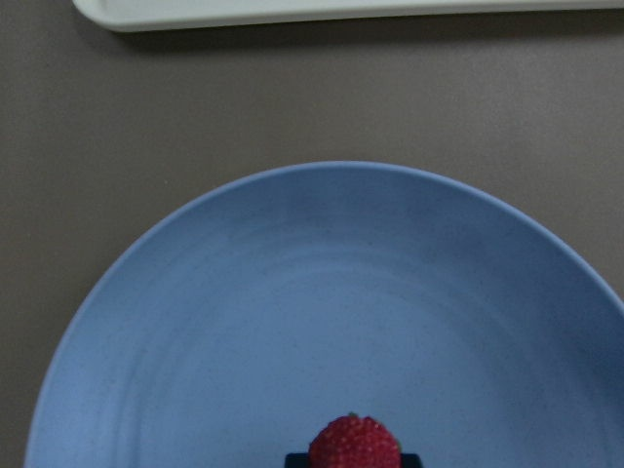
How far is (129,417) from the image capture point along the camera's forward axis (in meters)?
0.178

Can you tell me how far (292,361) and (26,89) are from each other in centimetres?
19.5

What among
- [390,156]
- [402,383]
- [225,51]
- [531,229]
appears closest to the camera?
[531,229]

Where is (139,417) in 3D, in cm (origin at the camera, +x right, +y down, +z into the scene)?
(-6.9, 7.4, 17.9)

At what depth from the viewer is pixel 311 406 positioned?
17.9 cm

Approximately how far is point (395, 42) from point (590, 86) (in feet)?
0.285

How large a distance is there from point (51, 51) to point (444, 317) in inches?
9.29

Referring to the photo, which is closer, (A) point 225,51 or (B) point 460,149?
(B) point 460,149

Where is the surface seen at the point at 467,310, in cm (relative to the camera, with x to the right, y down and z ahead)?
(6.0, 3.0, 17.6)

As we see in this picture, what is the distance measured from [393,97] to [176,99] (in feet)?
0.341

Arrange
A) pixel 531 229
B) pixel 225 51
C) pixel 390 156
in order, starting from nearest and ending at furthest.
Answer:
pixel 531 229 < pixel 390 156 < pixel 225 51

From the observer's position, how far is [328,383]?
0.591 ft

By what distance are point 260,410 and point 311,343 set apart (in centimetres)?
3.3

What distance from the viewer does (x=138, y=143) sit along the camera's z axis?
21.7 cm

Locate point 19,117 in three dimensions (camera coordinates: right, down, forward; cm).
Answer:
(-15.0, -5.9, 23.0)

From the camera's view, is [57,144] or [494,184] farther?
[57,144]

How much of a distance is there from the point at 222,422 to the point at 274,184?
0.097 m

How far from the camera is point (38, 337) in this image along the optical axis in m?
0.204

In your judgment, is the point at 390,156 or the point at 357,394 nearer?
the point at 357,394

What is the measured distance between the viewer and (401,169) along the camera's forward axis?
0.539ft

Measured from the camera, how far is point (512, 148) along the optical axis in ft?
0.633

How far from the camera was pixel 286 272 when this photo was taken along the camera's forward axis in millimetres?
187

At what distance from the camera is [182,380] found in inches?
7.23
